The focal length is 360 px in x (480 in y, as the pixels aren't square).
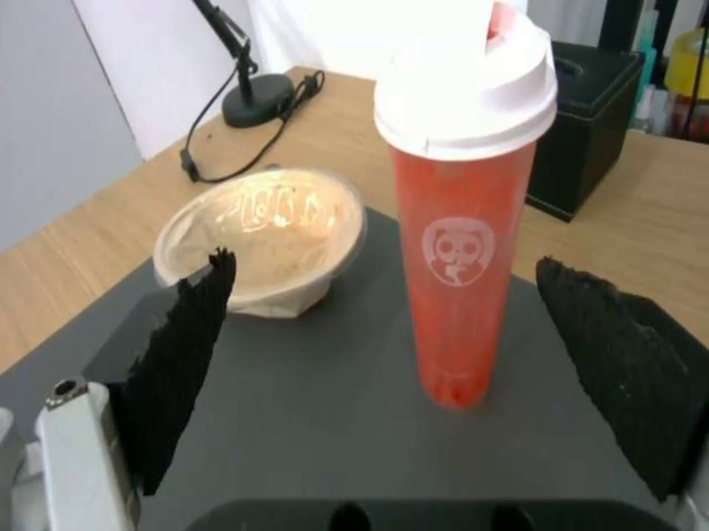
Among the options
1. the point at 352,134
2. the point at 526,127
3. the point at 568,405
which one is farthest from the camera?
the point at 352,134

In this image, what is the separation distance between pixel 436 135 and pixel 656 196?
36.5 centimetres

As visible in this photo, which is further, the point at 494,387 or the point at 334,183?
the point at 334,183

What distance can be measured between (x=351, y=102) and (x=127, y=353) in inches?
25.07

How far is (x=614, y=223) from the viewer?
36.9 centimetres

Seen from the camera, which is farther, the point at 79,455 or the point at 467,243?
the point at 467,243

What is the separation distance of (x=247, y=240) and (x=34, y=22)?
82.8 cm

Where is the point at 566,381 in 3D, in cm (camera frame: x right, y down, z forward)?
(16.2, 6.8, 27.3)

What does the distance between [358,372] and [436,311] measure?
109mm

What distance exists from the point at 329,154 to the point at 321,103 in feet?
0.55

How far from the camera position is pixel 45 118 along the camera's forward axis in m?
0.86

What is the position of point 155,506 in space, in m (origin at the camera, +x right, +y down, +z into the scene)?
(-0.150, 0.137, 0.266)

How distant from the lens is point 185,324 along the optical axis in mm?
89

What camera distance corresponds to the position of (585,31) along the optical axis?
0.65m

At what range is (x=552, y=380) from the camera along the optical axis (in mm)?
276

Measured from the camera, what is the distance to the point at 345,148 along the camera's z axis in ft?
1.84

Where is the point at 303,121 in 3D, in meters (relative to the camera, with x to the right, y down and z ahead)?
(-0.093, -0.194, 0.649)

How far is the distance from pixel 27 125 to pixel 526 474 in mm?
1126

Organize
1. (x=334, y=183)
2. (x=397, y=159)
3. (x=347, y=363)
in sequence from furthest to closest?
(x=334, y=183)
(x=347, y=363)
(x=397, y=159)

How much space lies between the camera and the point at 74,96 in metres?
0.89

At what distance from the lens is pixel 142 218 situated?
53.4 cm

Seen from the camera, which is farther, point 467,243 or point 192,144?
point 192,144

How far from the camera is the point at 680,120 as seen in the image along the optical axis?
1.905ft
